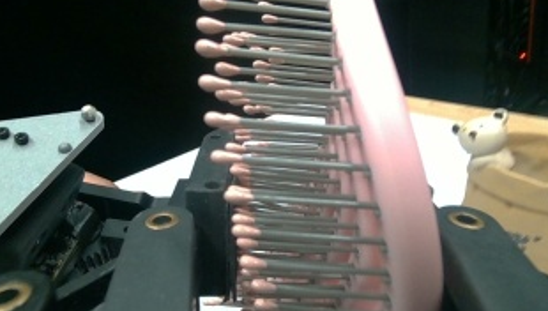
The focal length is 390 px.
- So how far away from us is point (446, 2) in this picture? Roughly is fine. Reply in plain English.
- In camera coordinates, point (446, 2) has a depth of 1.34 metres.
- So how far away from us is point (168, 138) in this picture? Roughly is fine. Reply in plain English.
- In camera coordinates, point (168, 138) has a depth of 1.23 metres.
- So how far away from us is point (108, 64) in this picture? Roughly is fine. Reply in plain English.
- In camera coordinates, point (108, 64) has a depth of 1.07 metres.
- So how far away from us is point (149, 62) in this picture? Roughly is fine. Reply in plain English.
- In camera coordinates, point (149, 62) has a depth of 1.13 metres.
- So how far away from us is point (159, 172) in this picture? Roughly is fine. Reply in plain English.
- In camera coordinates, point (159, 172) has a depth of 0.49 metres.
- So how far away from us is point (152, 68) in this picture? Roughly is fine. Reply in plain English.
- In camera coordinates, point (152, 68) has a depth of 1.14 metres.
